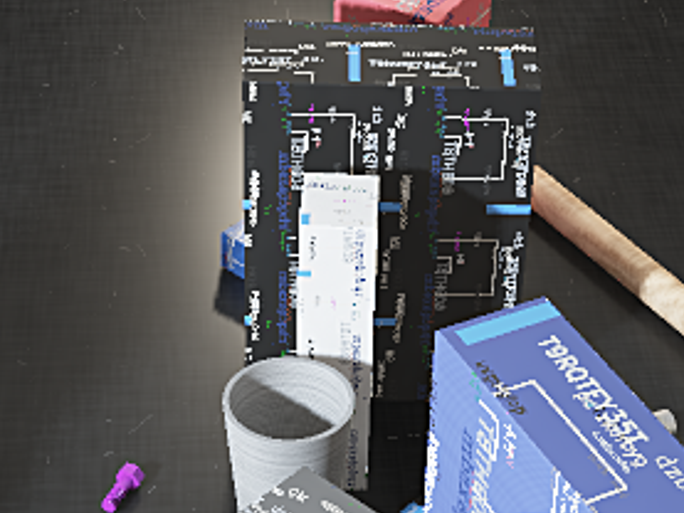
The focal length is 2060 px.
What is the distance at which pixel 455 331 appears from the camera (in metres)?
0.827

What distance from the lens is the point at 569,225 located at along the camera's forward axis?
133.0 cm

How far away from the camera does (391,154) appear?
110.9 centimetres

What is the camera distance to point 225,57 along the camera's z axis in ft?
4.961

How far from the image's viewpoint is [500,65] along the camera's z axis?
1.101 metres

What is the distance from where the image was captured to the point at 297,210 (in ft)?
3.712

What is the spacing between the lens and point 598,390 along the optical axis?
800mm

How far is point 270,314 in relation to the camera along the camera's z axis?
1.176 metres
